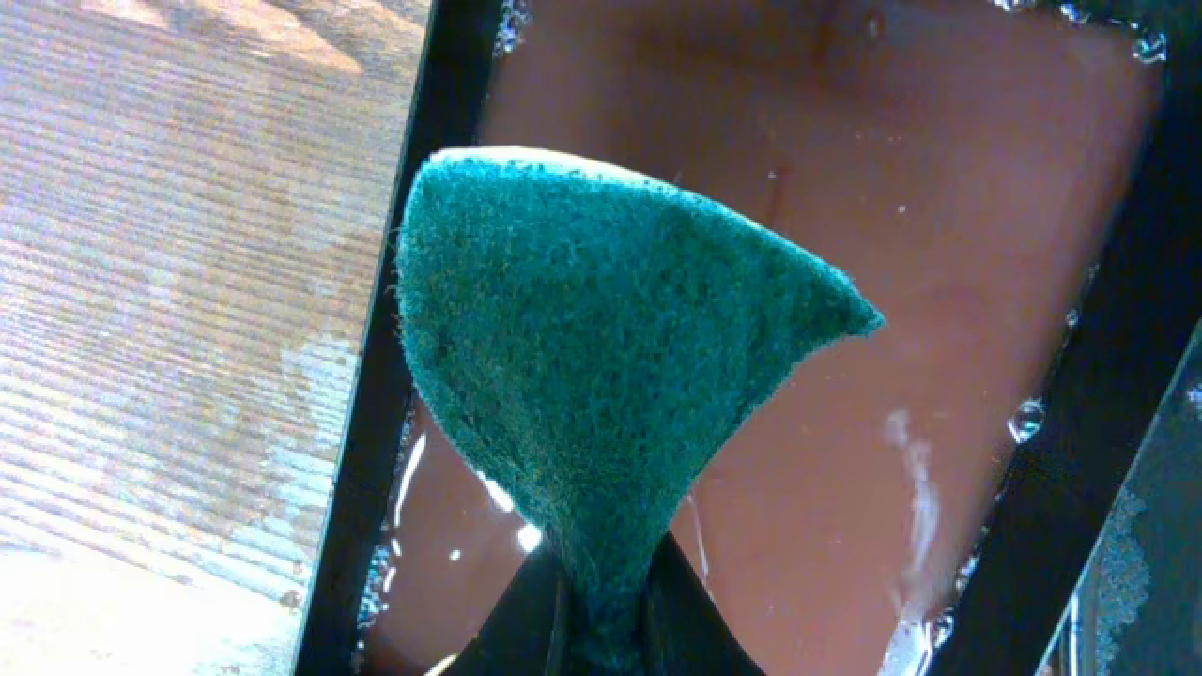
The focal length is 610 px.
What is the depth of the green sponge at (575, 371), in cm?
8.2
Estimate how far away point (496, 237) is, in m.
0.076
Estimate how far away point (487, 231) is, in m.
0.076
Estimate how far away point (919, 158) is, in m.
0.167
